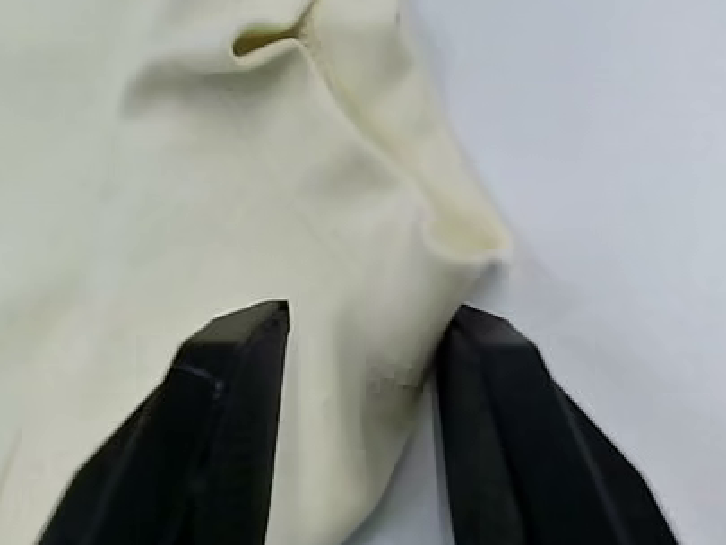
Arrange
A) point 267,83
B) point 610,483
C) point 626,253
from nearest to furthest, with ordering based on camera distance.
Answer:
point 610,483 → point 626,253 → point 267,83

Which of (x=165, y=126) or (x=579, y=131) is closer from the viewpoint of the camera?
(x=579, y=131)

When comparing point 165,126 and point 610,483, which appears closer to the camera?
point 610,483

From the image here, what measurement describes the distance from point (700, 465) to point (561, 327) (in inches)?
1.14

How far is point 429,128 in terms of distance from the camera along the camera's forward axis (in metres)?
0.106

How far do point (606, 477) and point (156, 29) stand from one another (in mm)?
139

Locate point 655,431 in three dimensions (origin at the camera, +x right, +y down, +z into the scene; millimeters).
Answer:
(47, 25, 87)

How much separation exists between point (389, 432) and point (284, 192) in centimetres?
5.4

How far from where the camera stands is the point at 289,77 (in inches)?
4.55

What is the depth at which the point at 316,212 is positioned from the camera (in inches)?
4.41

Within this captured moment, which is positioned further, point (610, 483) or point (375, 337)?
point (375, 337)

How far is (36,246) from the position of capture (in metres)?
0.159

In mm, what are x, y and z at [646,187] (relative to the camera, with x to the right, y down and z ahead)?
(48, -14, 93)

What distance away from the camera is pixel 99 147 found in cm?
15.1

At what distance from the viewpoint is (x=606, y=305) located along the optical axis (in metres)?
0.092

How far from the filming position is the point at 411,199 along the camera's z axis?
0.334 ft

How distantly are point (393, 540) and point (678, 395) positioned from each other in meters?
0.055

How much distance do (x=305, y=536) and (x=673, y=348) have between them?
0.072 m

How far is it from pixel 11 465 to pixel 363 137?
140mm

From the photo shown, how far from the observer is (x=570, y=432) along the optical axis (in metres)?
0.063

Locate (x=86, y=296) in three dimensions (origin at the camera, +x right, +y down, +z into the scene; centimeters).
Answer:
(-7.6, 0.7, 15.1)

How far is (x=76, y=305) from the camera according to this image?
15.2cm

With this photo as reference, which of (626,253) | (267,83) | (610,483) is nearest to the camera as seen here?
(610,483)
